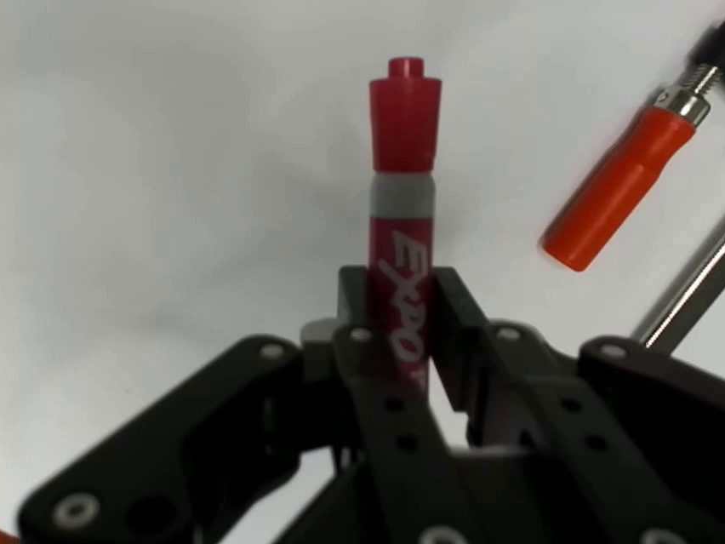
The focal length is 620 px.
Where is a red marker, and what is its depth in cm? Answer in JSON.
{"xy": [405, 131], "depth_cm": 15.2}
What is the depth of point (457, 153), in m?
0.288
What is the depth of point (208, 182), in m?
0.278
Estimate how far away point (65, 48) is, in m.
0.252
